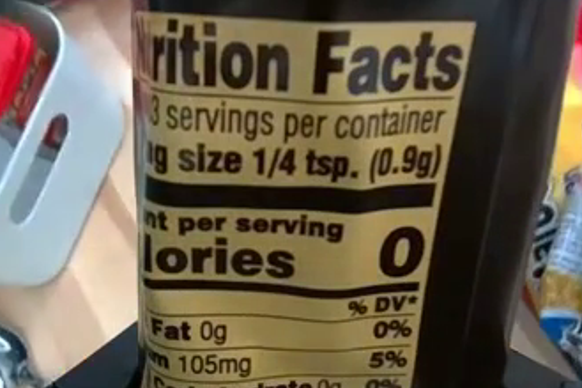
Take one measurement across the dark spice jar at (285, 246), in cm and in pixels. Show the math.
True size ~ 4.3 cm
Edges: (138, 246), (526, 246)
Size in pixels = 526 - 138 = 388 px
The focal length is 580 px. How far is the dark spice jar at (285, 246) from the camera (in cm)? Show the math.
Distance from the camera = focal length * true size / size in pixels = 580 * 4.3 / 388 = 6.4 cm
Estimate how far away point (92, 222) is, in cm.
33.2
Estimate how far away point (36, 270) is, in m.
0.307
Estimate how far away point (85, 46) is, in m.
0.360
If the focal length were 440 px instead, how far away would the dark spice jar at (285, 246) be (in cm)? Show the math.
Distance from the camera = focal length * true size / size in pixels = 440 * 4.3 / 388 = 4.9 cm
